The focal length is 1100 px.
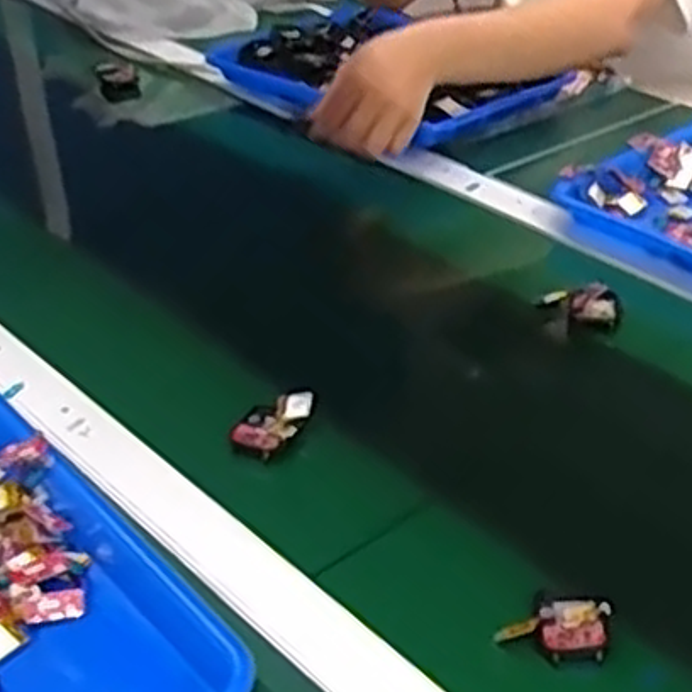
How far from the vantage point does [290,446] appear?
68.2 cm

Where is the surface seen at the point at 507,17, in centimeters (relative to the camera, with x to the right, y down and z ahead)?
(13.9, -27.7, 94.3)

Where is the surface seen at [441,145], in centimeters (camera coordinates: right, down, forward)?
(8.9, -18.2, 101.3)

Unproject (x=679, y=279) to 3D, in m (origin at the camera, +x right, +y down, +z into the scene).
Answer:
(0.252, -0.051, 0.818)

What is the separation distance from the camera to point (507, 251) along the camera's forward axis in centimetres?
107.7

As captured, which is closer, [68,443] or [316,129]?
[68,443]

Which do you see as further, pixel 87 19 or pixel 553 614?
pixel 87 19

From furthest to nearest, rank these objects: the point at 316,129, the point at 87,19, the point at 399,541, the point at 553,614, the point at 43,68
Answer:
the point at 43,68 → the point at 87,19 → the point at 316,129 → the point at 399,541 → the point at 553,614

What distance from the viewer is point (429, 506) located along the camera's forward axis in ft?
2.044

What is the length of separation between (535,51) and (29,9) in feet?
2.251

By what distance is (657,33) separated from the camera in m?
1.089

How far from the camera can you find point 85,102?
56.39 inches

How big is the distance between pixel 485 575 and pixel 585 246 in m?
0.408

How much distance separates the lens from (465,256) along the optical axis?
1063 millimetres

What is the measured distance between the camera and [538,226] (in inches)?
36.54

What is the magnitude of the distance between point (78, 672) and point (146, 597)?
50 millimetres

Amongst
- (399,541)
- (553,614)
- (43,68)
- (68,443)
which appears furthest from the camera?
(43,68)

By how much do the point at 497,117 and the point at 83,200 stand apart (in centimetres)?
71.1

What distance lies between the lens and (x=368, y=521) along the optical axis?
0.620 metres

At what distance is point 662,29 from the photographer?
1085 mm

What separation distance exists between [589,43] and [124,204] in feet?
2.404

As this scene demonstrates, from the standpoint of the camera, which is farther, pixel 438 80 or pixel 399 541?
pixel 438 80

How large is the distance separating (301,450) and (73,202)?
0.948 m
